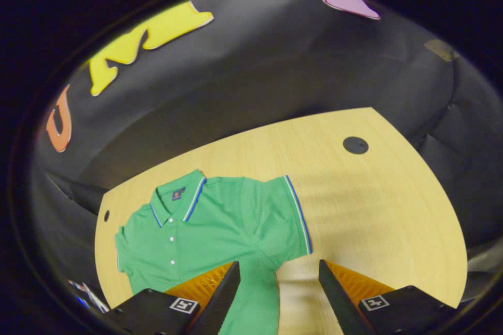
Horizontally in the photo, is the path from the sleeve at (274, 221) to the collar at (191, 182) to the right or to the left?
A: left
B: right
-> A: left
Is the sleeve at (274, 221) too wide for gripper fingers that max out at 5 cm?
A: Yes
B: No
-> A: Yes
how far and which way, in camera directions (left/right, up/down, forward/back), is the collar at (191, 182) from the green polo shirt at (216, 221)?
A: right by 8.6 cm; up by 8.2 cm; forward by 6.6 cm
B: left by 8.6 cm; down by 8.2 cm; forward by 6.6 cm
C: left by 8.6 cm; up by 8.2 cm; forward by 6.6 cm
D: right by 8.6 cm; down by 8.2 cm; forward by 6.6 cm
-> C: left by 8.6 cm; up by 8.2 cm; forward by 6.6 cm
